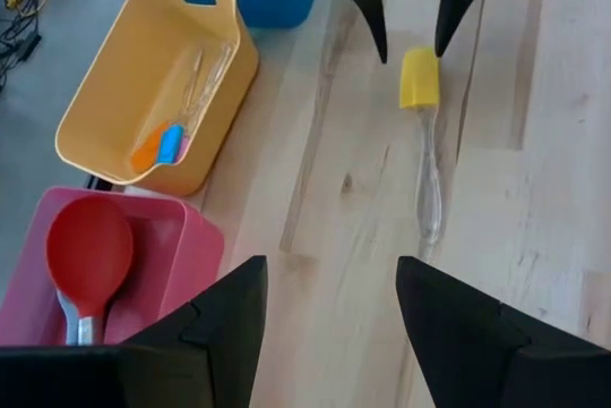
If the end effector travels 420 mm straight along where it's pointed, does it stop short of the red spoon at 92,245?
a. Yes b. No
b
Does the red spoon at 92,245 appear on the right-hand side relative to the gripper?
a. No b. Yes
a
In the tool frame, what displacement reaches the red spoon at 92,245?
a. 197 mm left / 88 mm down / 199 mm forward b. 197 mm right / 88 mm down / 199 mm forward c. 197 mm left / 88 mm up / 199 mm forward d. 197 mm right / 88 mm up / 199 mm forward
a
